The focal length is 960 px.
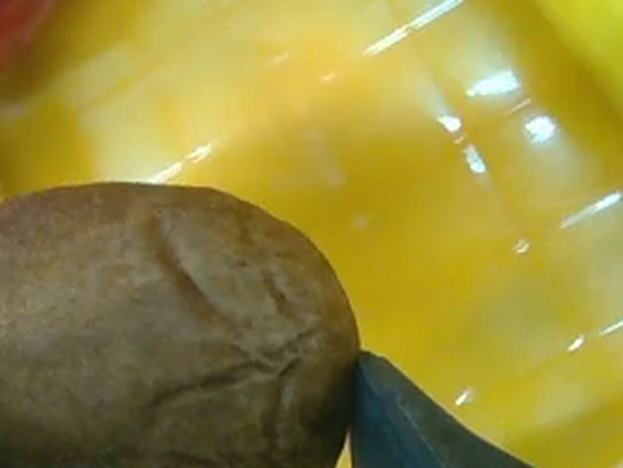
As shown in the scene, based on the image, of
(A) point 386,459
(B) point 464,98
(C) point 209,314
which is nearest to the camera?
(A) point 386,459

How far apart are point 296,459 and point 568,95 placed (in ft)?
0.381

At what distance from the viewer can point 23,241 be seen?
12.7 cm

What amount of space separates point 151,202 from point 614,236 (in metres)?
0.117

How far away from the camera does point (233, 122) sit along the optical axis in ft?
0.720

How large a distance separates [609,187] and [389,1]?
0.062 m

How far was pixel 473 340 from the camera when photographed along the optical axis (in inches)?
8.46

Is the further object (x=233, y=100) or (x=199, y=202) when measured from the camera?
(x=233, y=100)

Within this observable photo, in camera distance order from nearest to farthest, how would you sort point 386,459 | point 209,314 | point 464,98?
point 386,459
point 209,314
point 464,98

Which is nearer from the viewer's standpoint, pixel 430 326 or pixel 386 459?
pixel 386 459

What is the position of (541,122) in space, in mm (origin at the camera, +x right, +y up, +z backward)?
(48, 24, -210)

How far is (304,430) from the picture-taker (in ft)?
0.408

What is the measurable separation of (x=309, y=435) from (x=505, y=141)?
0.348ft

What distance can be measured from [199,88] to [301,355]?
0.364ft

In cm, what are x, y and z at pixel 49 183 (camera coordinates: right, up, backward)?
(-6.4, 1.2, -22.7)

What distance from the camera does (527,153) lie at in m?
0.211

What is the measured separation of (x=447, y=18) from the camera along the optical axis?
211mm

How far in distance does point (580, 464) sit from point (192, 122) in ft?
0.375

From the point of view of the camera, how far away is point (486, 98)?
0.693 ft

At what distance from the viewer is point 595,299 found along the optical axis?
0.692 feet

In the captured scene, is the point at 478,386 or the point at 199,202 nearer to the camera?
the point at 199,202

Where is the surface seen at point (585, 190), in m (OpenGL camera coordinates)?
(0.057, 0.009, -0.210)

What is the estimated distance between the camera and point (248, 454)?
122 mm
